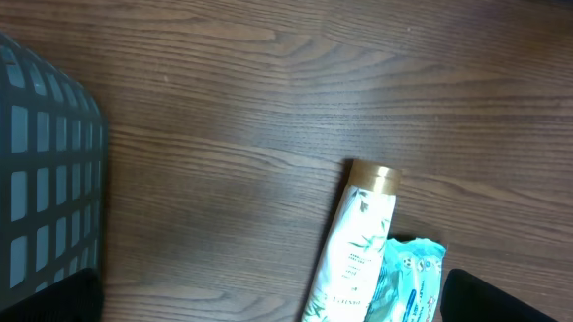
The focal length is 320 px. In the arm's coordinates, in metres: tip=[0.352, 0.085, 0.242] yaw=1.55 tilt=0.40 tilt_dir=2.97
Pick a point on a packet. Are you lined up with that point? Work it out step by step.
Packet: at (399, 319)
Spot straight below the gripper: (251, 192)
Gap right in the picture ≈ 0.154 m
Gap up in the picture ≈ -0.129 m
Picture right, in the arm's axes = (cos(yaw), sin(yaw)) = (cos(1.55), sin(1.55)) = (0.021, 1.000)
Picture up, in the arm's axes = (-sin(yaw), cos(yaw)) = (-1.000, 0.021)
Move = gap right × picture right + gap up × picture up = 0.154 × (0.021, 1.000) + (-0.129) × (-1.000, 0.021) = (0.132, 0.151) m
Target = tip + move = (0.352, 0.085) + (0.132, 0.151) = (0.484, 0.236) m
Length of the move = √(0.132² + 0.151²) = 0.201 m
Lined up (within 0.02 m)? 0.201 ≥ 0.02, so no
